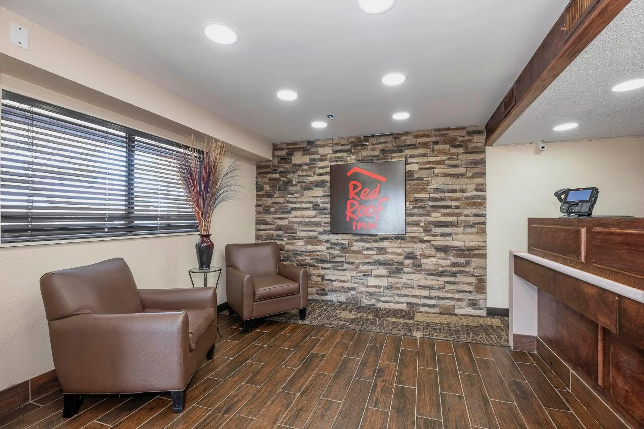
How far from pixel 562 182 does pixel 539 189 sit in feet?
0.81

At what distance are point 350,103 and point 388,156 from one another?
1.31 meters

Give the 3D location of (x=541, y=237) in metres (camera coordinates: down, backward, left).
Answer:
(0.19, -2.40, -1.80)

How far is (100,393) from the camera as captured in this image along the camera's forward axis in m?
1.84

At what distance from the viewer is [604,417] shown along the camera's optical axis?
1.77m

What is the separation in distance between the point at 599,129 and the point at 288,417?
12.9 ft

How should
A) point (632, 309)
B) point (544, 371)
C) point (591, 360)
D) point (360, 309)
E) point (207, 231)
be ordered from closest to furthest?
point (632, 309) < point (591, 360) < point (544, 371) < point (207, 231) < point (360, 309)

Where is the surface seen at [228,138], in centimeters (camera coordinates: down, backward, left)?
(-93, -357, 114)

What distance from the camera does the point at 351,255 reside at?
4.26m

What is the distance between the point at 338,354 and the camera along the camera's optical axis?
8.88 ft

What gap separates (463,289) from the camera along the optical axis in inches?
149

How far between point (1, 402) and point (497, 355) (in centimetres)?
369

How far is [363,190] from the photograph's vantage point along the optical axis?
415cm

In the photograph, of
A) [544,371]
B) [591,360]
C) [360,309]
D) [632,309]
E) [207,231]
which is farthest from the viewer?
[360,309]

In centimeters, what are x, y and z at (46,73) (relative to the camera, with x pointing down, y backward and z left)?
(-90, -187, 176)

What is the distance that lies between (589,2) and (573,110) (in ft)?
4.71

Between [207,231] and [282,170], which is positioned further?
[282,170]

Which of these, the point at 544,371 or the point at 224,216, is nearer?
the point at 544,371

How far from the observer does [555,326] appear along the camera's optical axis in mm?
2410

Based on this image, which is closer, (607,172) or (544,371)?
(544,371)

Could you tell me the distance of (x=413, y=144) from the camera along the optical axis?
13.1 ft

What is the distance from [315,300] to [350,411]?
2493 mm

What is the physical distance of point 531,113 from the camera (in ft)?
8.38
